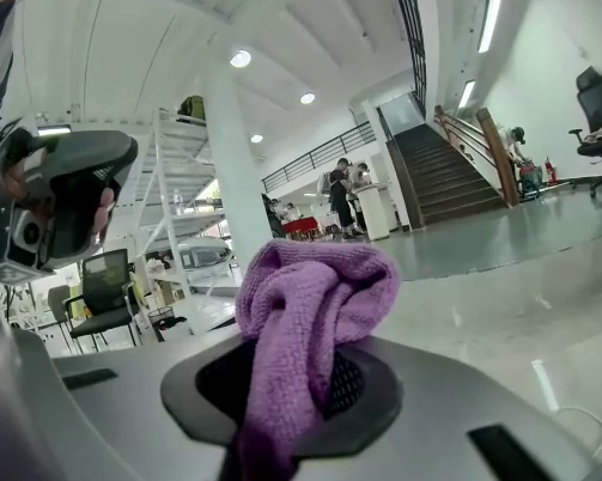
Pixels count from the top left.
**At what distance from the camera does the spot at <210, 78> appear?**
about 1229 mm

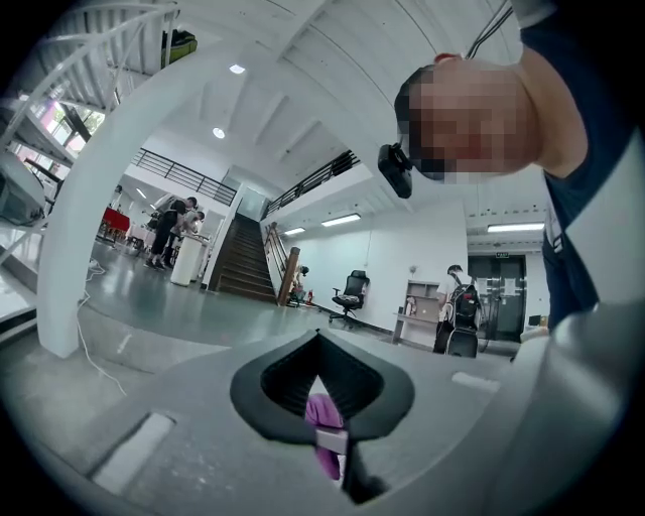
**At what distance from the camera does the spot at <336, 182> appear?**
about 2924 mm

